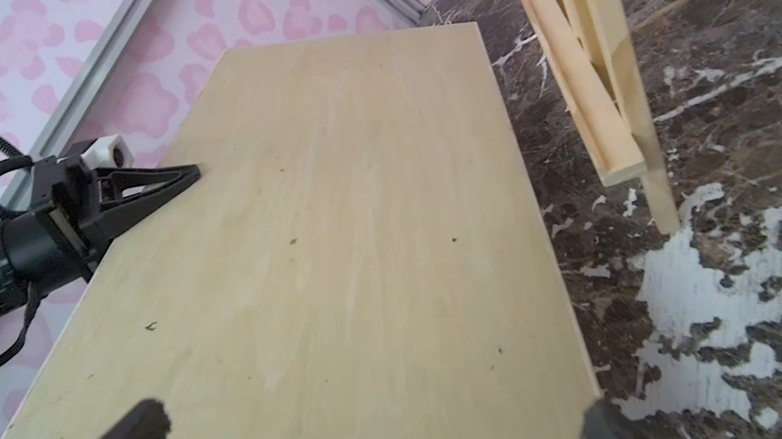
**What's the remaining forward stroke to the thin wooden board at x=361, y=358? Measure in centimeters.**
That'd be 11.4 cm.

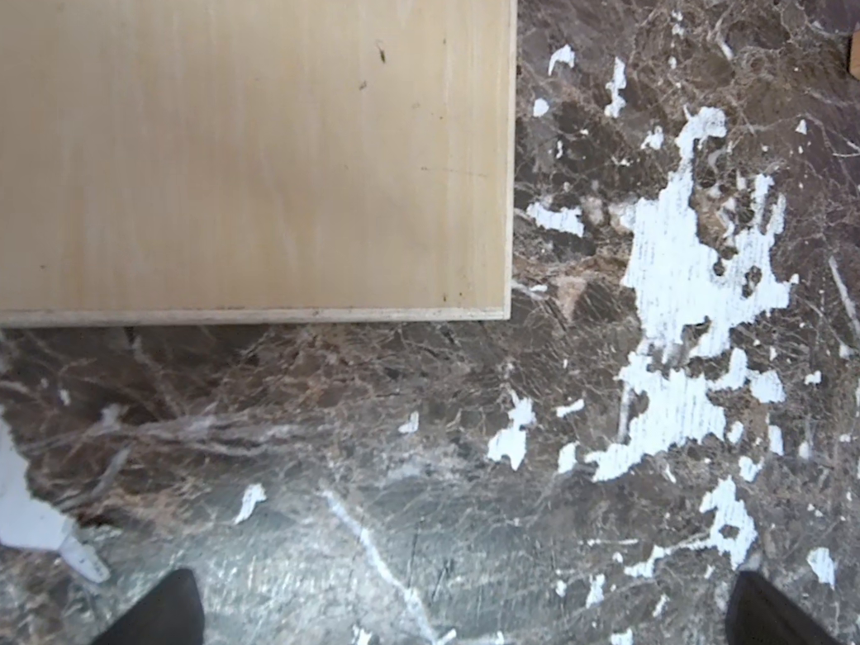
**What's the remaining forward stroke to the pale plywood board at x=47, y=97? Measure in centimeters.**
That'd be 6.2 cm.

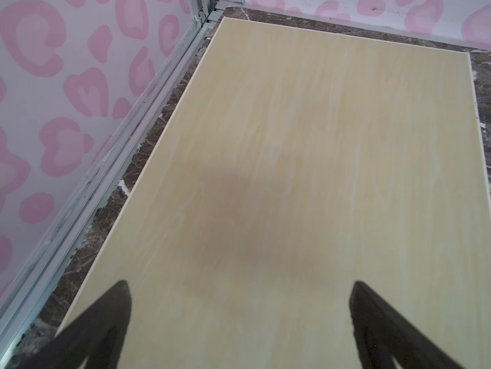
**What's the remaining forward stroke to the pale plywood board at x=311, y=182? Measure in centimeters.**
That'd be 12.1 cm.

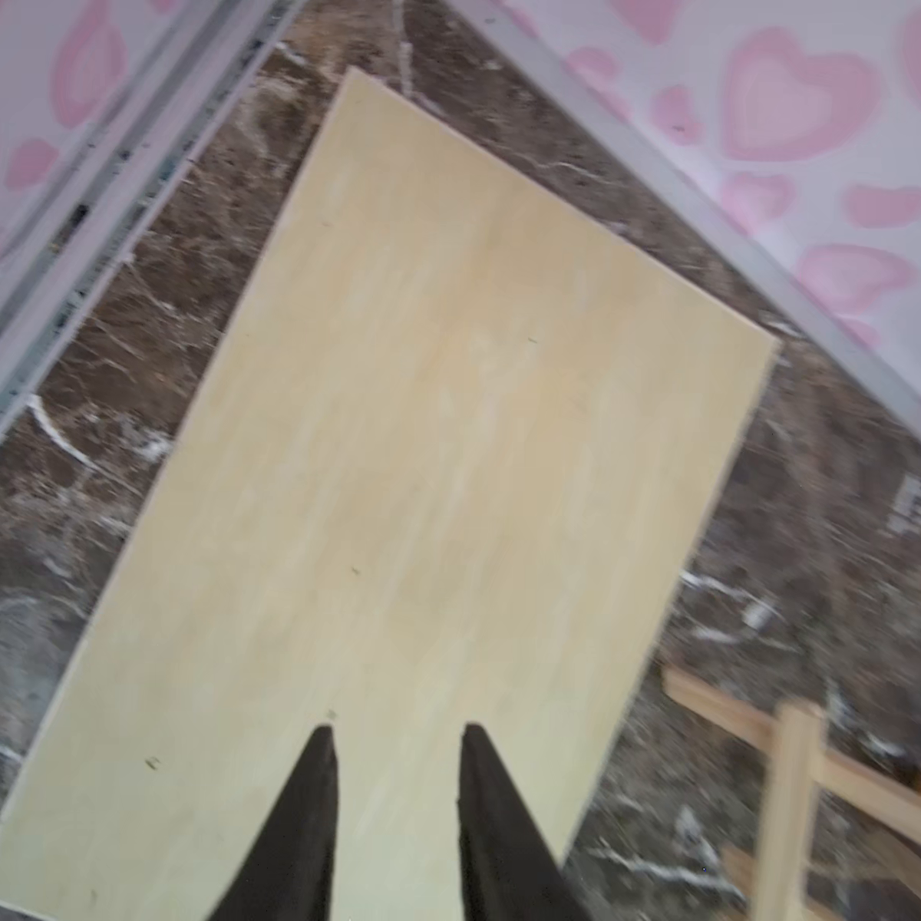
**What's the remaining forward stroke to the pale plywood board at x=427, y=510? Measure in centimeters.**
That'd be 18.5 cm.

